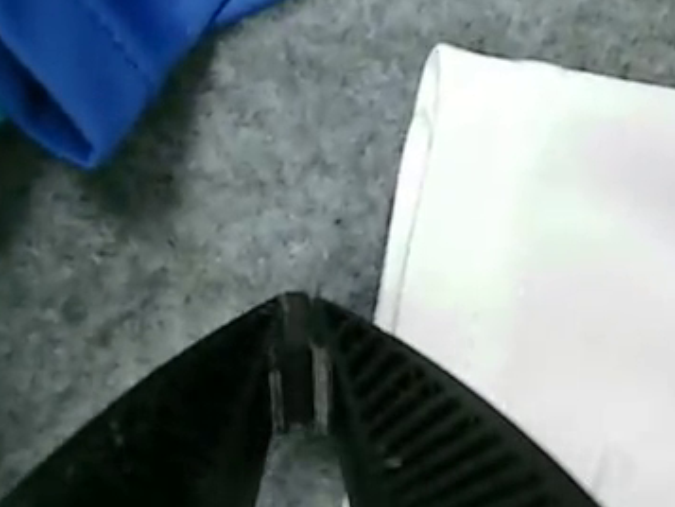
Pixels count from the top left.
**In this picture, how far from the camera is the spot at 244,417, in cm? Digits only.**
10.5

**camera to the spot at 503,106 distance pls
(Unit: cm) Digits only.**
13.3

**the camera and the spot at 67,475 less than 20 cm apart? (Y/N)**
Y

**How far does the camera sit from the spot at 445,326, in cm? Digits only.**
13.6

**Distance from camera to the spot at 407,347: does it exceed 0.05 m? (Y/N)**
Y

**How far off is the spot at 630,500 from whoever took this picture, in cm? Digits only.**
14.0

